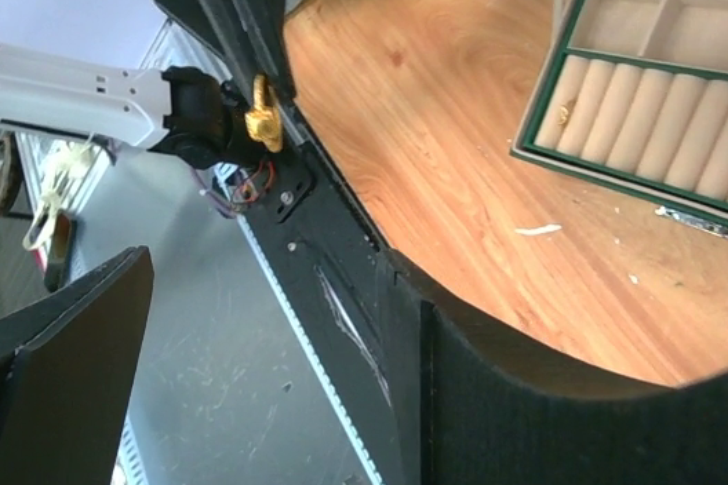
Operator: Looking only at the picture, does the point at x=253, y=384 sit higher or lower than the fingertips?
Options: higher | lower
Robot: lower
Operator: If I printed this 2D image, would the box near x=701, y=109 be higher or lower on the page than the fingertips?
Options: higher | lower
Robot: higher
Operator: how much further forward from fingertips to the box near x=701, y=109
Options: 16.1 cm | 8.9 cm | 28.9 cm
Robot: 16.1 cm
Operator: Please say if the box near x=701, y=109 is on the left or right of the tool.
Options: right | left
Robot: right
